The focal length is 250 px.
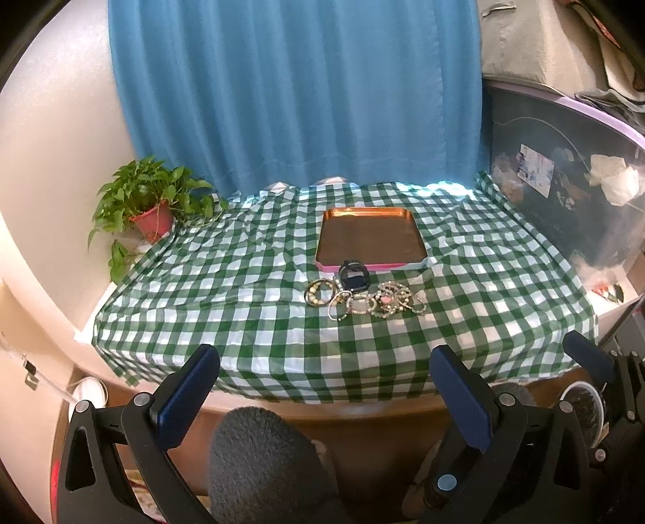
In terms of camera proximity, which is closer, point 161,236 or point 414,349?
point 414,349

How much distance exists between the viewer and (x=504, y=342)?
0.348 m

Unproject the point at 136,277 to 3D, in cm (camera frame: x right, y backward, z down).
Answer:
(-55.7, -58.6, 1.4)

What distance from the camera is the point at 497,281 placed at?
0.455m

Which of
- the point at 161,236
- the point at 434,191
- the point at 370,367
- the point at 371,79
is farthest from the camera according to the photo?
the point at 434,191

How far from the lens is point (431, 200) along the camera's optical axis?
73.2 centimetres

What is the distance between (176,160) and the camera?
0.713 m

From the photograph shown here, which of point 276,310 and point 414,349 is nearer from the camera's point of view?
point 414,349

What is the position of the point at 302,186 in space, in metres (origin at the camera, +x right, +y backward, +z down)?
(-0.071, -0.831, -0.303)

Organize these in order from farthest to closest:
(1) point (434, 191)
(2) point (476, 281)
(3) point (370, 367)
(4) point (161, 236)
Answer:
(1) point (434, 191) → (4) point (161, 236) → (2) point (476, 281) → (3) point (370, 367)

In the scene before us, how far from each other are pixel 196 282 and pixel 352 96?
2.208 feet

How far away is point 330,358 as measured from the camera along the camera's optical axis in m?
0.387

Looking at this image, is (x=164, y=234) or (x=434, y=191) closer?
(x=164, y=234)

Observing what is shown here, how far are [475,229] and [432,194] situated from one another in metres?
0.238

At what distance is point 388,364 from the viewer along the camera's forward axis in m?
0.366

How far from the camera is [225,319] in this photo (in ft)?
1.534

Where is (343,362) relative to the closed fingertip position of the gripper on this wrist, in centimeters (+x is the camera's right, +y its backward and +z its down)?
(3.3, -24.8, 10.8)

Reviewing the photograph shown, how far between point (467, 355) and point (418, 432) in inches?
19.91

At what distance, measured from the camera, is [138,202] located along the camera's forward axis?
1.968 ft

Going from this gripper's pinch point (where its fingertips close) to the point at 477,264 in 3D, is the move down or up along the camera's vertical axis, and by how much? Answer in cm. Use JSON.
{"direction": "up", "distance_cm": 5.4}

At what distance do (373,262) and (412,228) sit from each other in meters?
0.181

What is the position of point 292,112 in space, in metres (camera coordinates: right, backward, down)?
(-0.094, -0.643, -0.490)

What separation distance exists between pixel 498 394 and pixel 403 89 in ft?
2.572

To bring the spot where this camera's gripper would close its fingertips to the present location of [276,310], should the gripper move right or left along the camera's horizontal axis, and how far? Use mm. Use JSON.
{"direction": "left", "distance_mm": 90}

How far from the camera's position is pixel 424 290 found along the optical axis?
46.3 centimetres

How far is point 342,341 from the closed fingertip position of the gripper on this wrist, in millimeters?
291

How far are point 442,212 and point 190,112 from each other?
0.862m
